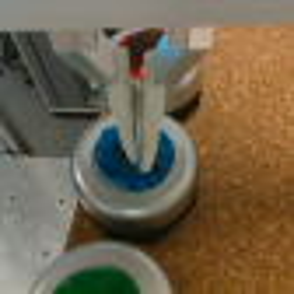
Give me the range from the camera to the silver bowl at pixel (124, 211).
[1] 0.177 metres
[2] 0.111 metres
[1]
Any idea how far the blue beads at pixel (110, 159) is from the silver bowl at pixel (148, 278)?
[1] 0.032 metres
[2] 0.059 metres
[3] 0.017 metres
[2]
